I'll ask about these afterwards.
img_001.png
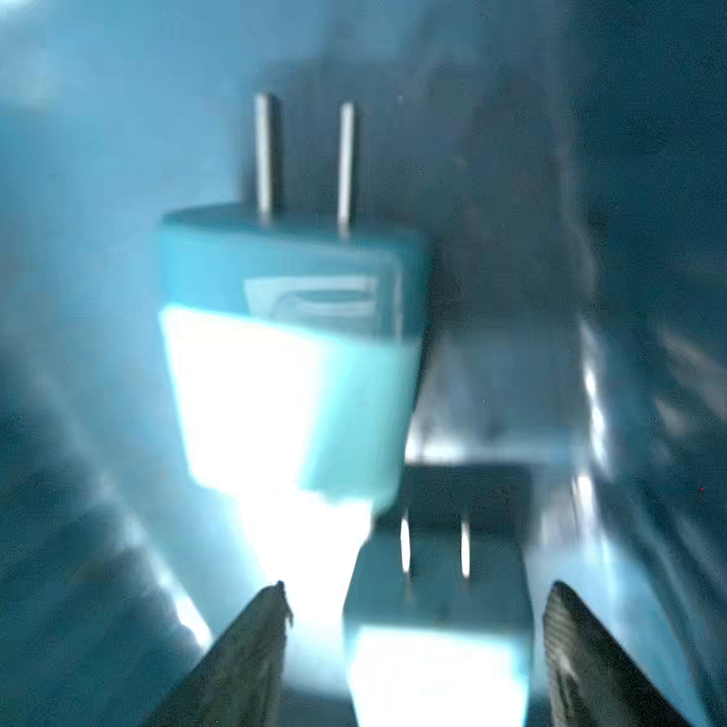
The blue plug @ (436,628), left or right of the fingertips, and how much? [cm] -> 0.5 cm right to line up with the blue plug @ (436,628).
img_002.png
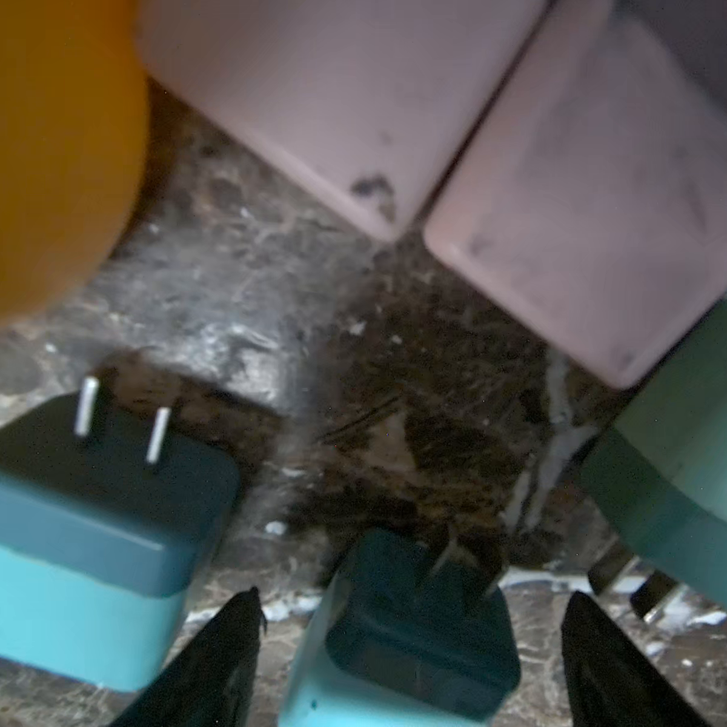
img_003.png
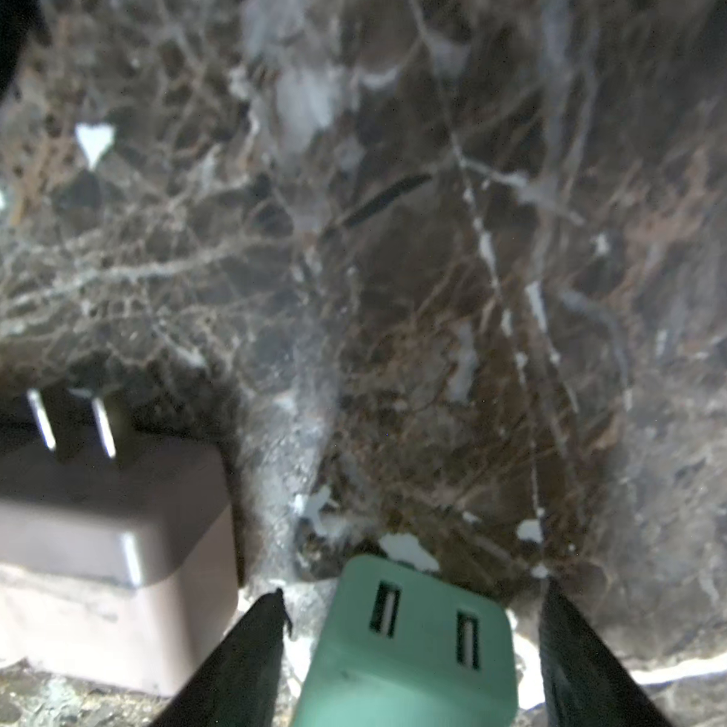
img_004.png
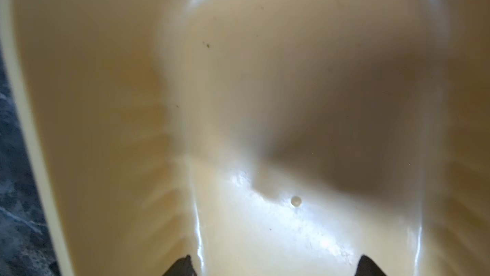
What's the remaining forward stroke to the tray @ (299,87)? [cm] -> That'd be 5.4 cm.
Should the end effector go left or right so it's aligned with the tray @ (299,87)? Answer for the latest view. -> Hmm, right.
